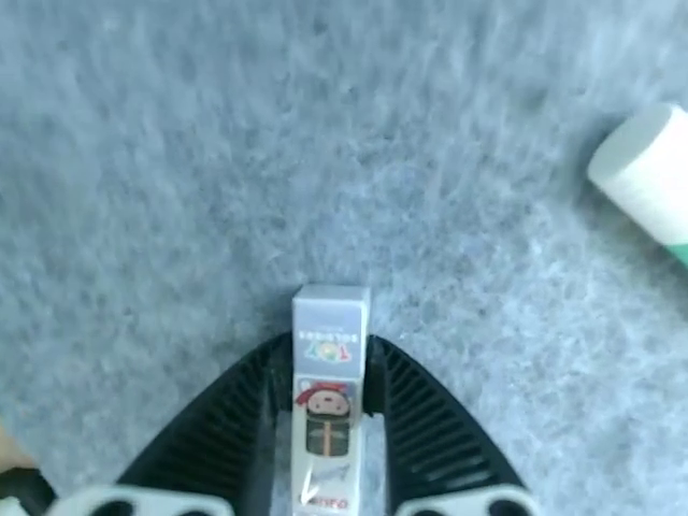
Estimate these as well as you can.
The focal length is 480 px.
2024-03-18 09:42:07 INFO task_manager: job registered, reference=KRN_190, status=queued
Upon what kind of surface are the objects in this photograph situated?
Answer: A mottled grey-blue surface
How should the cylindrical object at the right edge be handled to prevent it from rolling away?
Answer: Grip it gently across its sides
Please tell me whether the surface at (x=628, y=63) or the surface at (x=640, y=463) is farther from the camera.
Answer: The surface at (x=640, y=463) is the more distant one.
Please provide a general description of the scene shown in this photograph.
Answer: A gripper with black ribbed fingers holds a small, pale rectangular item printed with a cartoon figure. A white cylindrical object with a green section is partly visible at the right edge. The background is plain and mottled.
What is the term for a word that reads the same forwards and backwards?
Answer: A palindrome
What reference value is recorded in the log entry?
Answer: The recorded reference value is KRN_190.
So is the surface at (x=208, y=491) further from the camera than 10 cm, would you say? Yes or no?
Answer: No
